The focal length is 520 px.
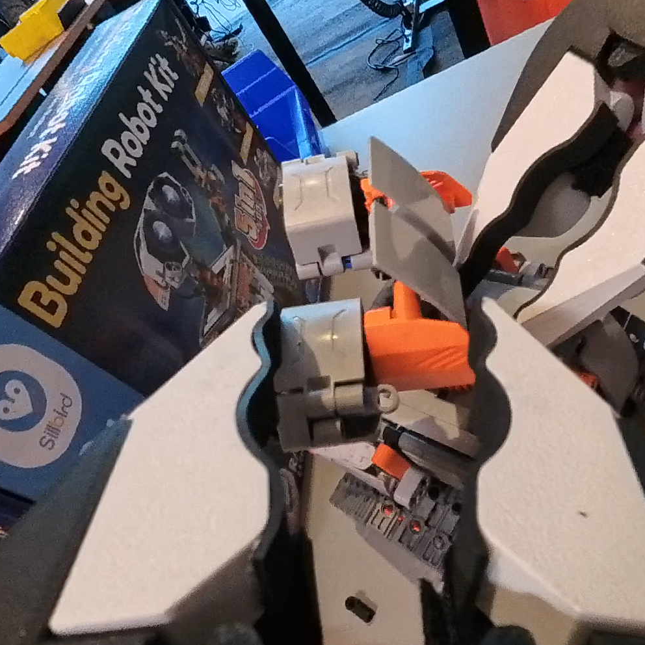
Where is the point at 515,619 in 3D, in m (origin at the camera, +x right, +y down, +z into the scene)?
(0.025, 0.039, 0.064)

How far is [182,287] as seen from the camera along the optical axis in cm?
29.3

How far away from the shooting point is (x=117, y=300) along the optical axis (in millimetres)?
252

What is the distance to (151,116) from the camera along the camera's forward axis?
31.1cm

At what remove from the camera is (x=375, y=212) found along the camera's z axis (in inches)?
6.00

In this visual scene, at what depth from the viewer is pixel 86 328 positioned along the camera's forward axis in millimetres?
234

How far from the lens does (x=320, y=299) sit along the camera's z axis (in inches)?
17.44

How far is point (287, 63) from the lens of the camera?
147.2 centimetres

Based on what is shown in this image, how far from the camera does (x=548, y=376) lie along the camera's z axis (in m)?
0.10

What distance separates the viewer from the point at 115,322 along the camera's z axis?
248 millimetres

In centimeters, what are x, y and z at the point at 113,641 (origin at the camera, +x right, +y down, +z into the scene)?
(-2.3, 3.7, 6.0)
